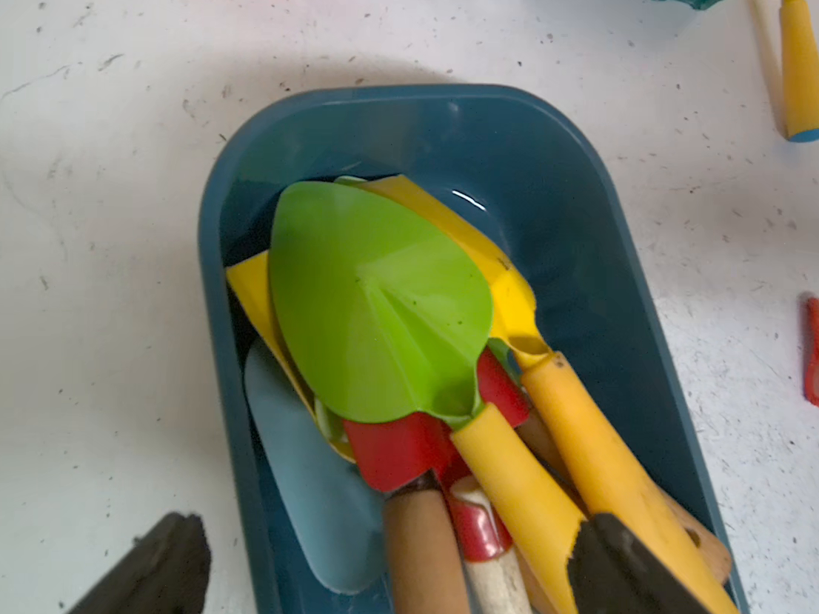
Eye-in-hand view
From the viewpoint of this photo, the green-bladed shovel at <380, 309> is 16.3 cm away.
For a straight-on approach to the green-bladed shovel at <380, 309>, shift the end effector 0.4 cm to the left and 0.0 cm up.
